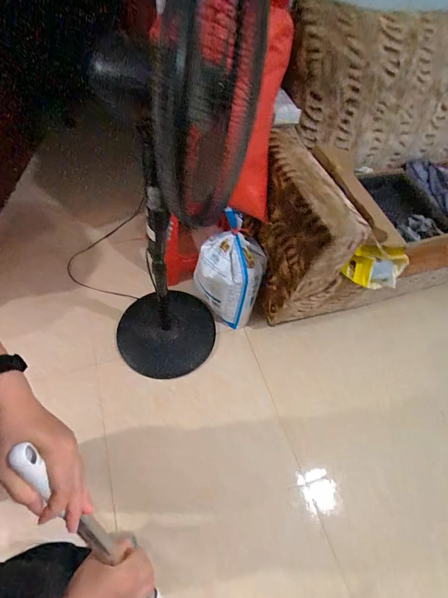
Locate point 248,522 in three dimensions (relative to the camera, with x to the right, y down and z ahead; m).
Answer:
(0.078, 0.696, 0.972)

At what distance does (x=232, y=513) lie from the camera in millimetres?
982

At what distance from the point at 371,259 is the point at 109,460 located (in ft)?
3.570

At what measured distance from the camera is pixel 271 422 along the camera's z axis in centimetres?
114.0

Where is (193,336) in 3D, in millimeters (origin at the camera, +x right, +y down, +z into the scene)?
(-130, 160, 1336)

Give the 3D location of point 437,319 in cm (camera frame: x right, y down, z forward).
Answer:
(95.5, 9.1, 139.1)

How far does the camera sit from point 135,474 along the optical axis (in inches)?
40.02

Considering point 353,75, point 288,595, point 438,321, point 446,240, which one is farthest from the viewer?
point 438,321

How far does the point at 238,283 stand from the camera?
1101 mm

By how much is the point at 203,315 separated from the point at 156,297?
0.223m

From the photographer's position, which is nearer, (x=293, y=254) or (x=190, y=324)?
(x=293, y=254)

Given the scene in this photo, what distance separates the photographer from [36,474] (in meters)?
0.303

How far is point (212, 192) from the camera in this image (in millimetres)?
1034

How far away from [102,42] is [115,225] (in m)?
1.159

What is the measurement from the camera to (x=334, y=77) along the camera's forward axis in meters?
1.019

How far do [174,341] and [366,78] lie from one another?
117.6 cm

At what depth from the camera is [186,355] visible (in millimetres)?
1294

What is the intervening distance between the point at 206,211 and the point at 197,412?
73.0 centimetres

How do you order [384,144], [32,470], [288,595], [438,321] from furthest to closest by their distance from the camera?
1. [438,321]
2. [384,144]
3. [288,595]
4. [32,470]

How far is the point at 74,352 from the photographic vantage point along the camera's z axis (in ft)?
4.139

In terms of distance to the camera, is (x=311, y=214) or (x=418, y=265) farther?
(x=418, y=265)

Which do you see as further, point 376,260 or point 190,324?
point 190,324

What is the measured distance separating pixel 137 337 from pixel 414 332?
119.6 cm
